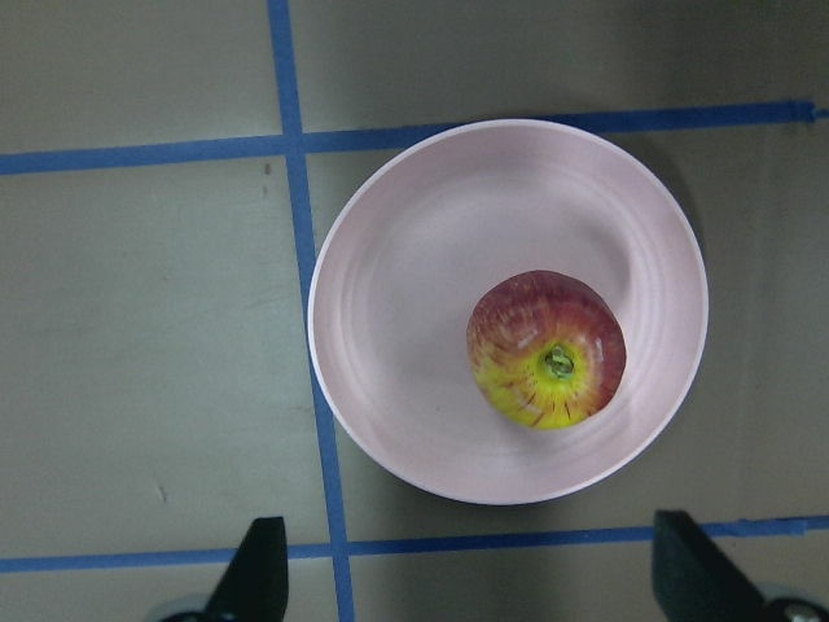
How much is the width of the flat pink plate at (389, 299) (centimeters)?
About 19.7 centimeters.
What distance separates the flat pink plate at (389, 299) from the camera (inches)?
About 12.5 inches.
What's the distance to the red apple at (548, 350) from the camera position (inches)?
About 10.1 inches.
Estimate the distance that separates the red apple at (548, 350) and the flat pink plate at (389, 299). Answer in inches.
About 3.8 inches.
